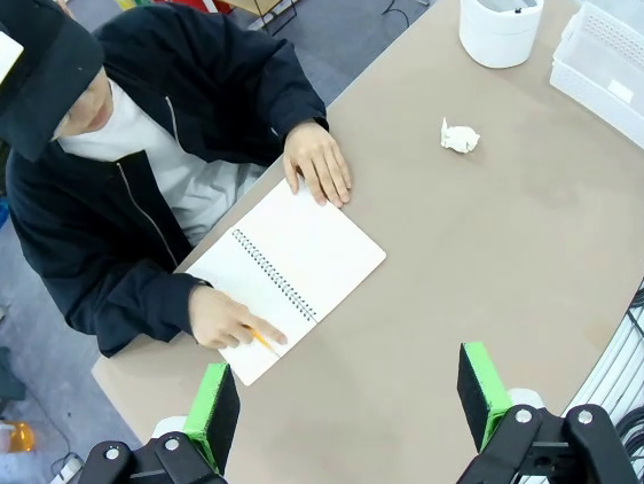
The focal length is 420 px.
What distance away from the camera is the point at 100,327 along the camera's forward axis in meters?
0.566

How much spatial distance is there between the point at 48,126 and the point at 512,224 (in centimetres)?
61.0

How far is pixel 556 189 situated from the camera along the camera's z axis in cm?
58.1

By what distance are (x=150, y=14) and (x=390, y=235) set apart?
1.643 ft

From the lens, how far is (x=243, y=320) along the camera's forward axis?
0.562 m

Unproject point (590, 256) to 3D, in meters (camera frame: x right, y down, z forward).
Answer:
(0.410, 0.023, 0.541)

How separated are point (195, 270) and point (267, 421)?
26.4 centimetres

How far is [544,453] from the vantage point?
8.3 cm

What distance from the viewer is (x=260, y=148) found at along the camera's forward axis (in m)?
0.815

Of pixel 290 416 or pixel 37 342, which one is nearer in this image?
pixel 290 416

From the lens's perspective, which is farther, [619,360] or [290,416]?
[619,360]

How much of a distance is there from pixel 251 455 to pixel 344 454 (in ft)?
0.448

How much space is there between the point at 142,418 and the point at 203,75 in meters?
0.569

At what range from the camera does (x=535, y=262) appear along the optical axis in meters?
0.556

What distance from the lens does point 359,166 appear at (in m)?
0.651

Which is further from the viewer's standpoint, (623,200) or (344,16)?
(344,16)

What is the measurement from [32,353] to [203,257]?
1.630 metres

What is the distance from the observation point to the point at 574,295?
0.530 meters

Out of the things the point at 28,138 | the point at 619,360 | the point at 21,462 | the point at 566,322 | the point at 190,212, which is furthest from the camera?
the point at 21,462

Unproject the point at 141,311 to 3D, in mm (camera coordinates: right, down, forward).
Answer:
(-268, 104, 574)

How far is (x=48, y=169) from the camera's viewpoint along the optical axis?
1.704 feet

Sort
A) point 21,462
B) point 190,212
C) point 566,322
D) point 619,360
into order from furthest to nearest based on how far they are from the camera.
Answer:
1. point 21,462
2. point 190,212
3. point 619,360
4. point 566,322

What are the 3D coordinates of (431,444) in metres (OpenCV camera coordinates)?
(0.152, 0.278, 0.512)
